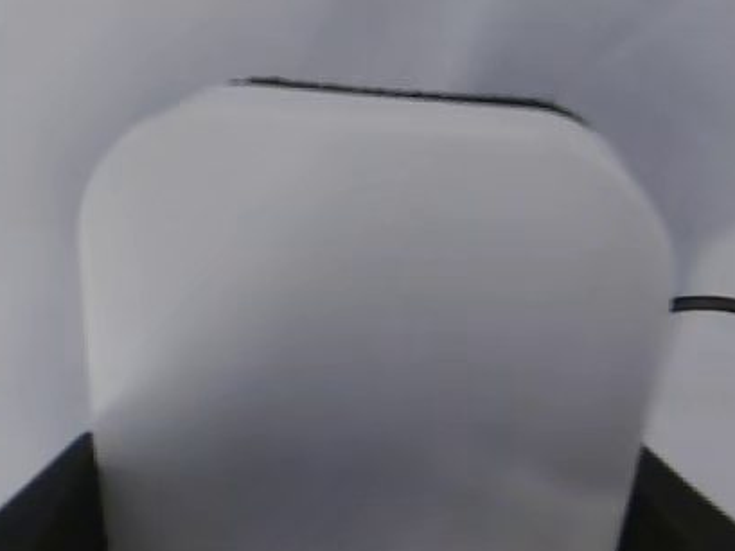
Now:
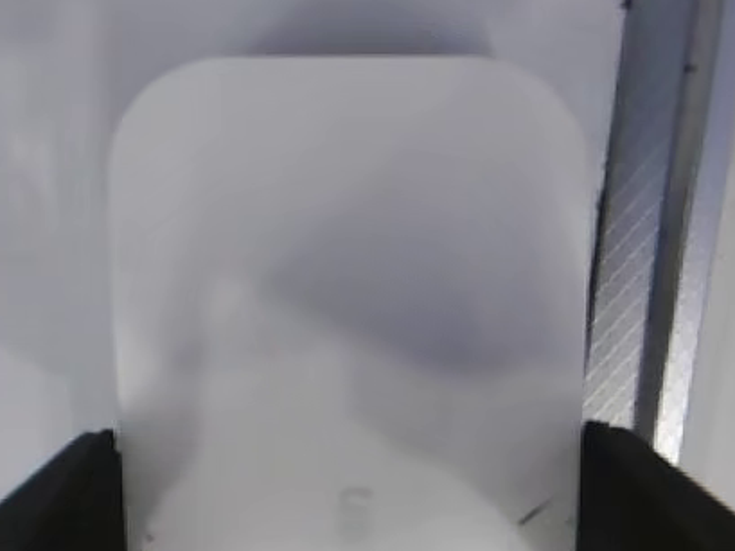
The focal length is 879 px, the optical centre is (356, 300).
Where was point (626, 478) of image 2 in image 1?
on the gripper
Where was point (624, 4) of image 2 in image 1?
out of view
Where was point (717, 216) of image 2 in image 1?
out of view
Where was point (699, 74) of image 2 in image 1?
out of view
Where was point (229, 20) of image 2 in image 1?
out of view
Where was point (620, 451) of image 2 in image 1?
on the gripper
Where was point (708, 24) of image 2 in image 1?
out of view
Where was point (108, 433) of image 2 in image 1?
on the gripper
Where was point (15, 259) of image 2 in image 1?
out of view
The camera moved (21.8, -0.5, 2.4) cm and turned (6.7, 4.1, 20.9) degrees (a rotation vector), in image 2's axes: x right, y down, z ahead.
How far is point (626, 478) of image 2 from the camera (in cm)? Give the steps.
In image 1: it moves with the camera, so can't triangulate
Depth by eye ≈ 10.2 cm
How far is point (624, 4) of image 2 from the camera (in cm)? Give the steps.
In image 1: out of view, so can't triangulate
Depth by eye ≈ 13.2 cm
